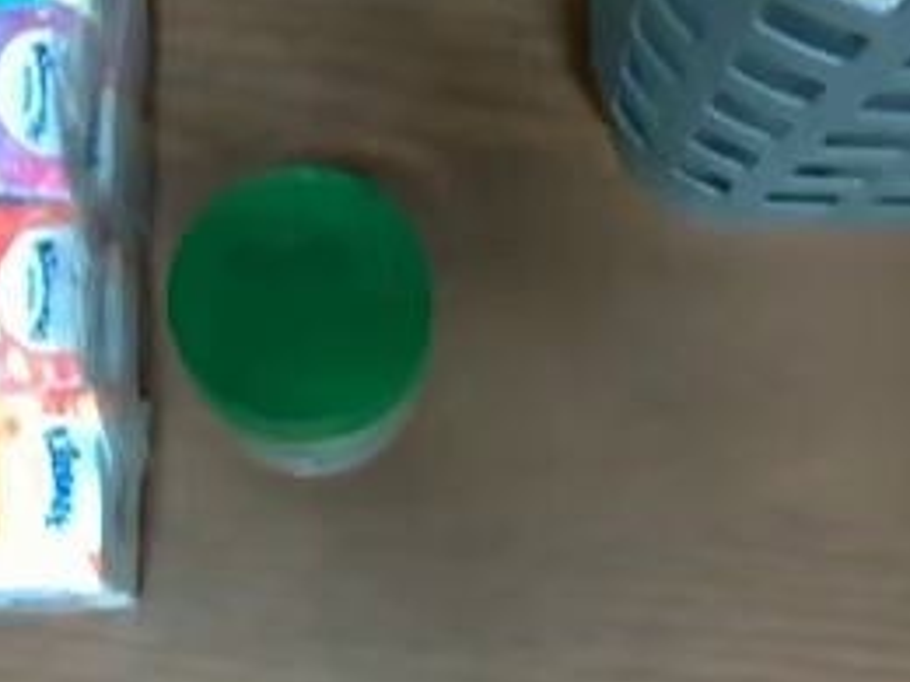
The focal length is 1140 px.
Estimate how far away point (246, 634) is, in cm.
34.7
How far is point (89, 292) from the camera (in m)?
0.31
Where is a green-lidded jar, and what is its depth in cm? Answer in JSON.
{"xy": [302, 313], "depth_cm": 27.8}
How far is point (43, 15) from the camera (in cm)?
31.2
